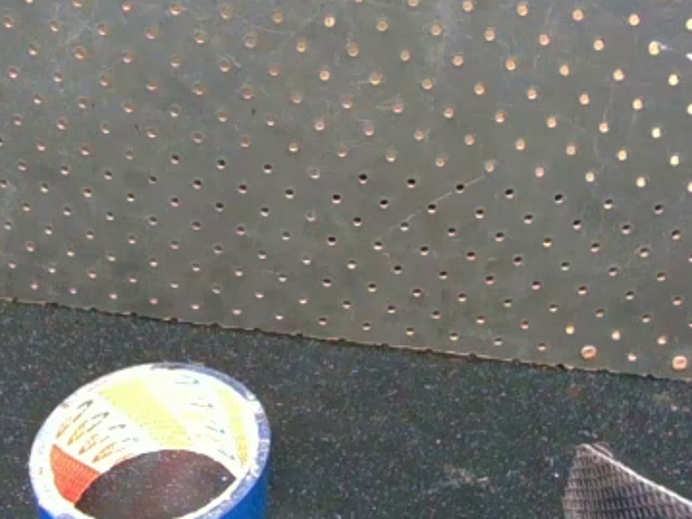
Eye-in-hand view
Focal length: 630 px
camera range to the point at (10, 479) (inches) = 10.6
farther of the point at (97, 101) and the tape roll at pixel (153, 479) = point at (97, 101)
distance from the tape roll at pixel (153, 479) to the point at (33, 274) (inches) = 6.7
the point at (33, 274) depth (inches) = 14.8
